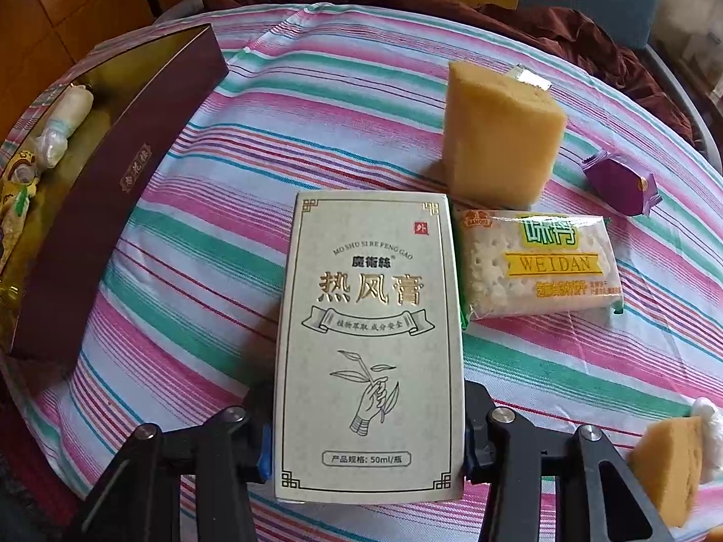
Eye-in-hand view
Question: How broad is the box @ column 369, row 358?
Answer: Width-wise, the box @ column 369, row 358 comes in at 2 inches.

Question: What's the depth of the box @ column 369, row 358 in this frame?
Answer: The distance from the camera to the box @ column 369, row 358 comes out to 3 inches.

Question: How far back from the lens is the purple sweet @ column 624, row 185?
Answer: The depth of the purple sweet @ column 624, row 185 is 6 inches.

